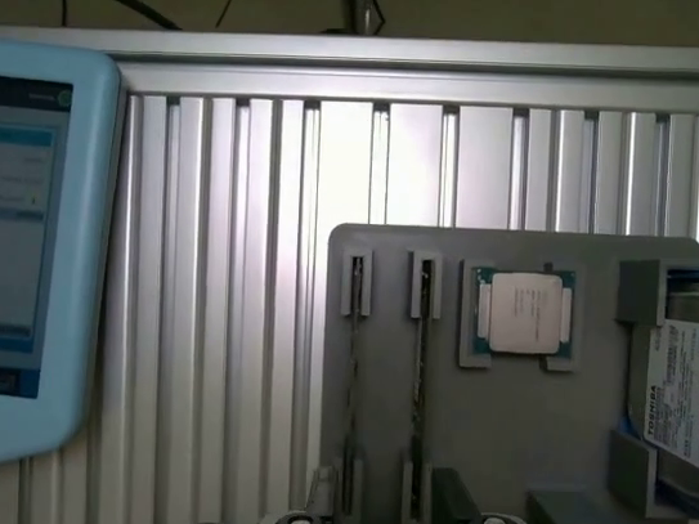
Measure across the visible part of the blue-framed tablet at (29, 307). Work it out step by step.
Actual size ≈ 21.2 cm
Endpoints: (29, 44), (29, 455)
Apparent size = 455 − 44 = 411 px
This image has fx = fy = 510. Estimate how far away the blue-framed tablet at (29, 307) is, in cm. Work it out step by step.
Distance from the camera = focal length × actual size / apparent size = 510 × 21.2 / 411 = 26.3 cm
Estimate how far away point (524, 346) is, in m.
0.268
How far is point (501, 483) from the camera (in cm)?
28.2
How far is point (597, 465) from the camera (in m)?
0.281
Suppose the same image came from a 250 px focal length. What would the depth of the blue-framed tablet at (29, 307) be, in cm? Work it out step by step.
Distance from the camera = focal length × actual size / apparent size = 250 × 21.2 / 411 = 12.9 cm
